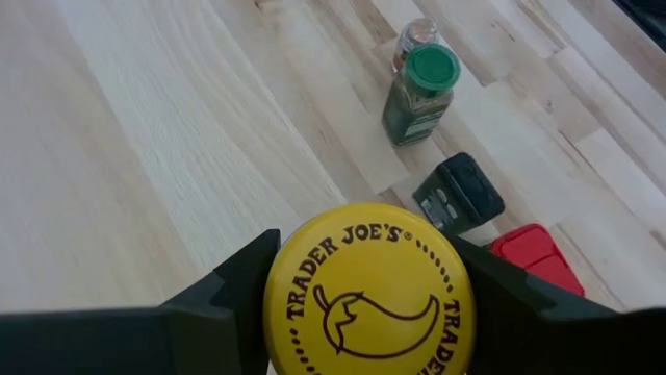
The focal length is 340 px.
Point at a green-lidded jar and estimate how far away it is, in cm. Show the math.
Position in the image: (419, 99)
Edge pixels: (394, 80), (444, 110)
Span in pixels = √((444 − 394)² + (110 − 80)²) = 58 px
Real span ≈ 5.1 cm
Depth = focal length × real span ÷ span in pixels = 340 × 5.1 ÷ 58 = 29.9 cm
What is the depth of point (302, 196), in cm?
19.2
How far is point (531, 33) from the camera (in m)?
0.417
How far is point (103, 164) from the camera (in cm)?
19.5
